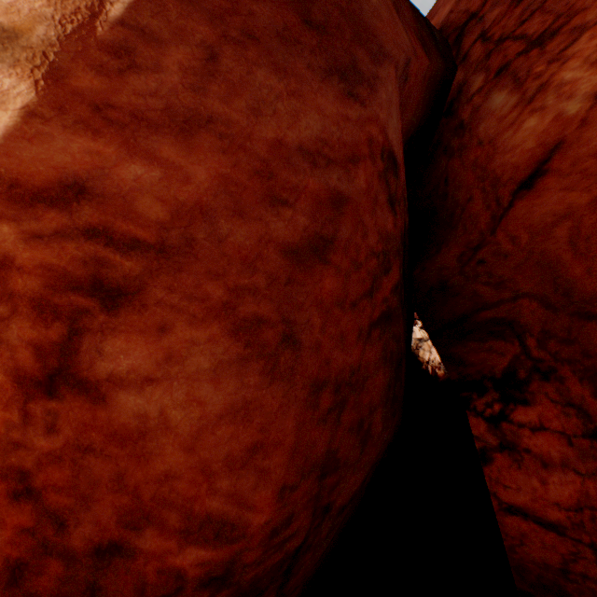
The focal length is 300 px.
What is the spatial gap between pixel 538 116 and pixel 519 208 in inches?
39.4

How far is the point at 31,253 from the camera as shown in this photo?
150 centimetres

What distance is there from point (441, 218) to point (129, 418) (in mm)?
4901

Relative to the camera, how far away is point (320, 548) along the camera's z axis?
304 centimetres

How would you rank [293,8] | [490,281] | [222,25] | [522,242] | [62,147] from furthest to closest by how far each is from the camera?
[490,281], [522,242], [293,8], [222,25], [62,147]

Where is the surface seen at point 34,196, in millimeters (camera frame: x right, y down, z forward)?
(-1359, -525, 1534)

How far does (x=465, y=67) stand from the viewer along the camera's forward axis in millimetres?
4312

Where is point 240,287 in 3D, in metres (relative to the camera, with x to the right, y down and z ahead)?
(-0.36, -0.07, 1.84)

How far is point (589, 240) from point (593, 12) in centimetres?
229

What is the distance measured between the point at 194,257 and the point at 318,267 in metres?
0.79

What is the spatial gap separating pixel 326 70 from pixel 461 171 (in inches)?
126

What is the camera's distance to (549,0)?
134 inches

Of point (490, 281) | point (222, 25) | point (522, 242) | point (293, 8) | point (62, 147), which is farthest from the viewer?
point (490, 281)

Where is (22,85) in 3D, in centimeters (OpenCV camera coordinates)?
(-146, -113, 158)

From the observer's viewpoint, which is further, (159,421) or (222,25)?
(222,25)

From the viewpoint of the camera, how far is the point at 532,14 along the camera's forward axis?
354 centimetres

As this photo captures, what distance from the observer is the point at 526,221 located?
366 cm

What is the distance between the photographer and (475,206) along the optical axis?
14.0 ft

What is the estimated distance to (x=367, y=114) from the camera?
222cm

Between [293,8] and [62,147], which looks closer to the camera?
[62,147]

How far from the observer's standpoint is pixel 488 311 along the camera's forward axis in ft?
13.2

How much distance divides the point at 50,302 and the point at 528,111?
491cm
